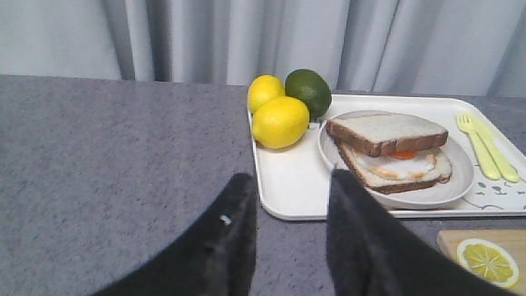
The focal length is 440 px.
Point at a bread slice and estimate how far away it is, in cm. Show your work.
Location: (377, 134)
Edges: (336, 139), (443, 127)
Size in pixels = sqrt((443 - 336)^2 + (139 - 127)^2) = 108 px
True size ≈ 13.9 cm
Depth = focal length * true size / size in pixels = 440 * 13.9 / 108 = 56.6 cm
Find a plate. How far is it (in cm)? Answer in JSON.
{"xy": [440, 195], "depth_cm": 53.4}
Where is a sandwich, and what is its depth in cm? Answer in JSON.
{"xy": [392, 152], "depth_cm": 52.6}
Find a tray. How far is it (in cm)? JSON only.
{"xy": [293, 175], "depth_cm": 54.0}
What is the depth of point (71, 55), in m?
0.67
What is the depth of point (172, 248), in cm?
7.9
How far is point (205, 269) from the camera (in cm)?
7.2
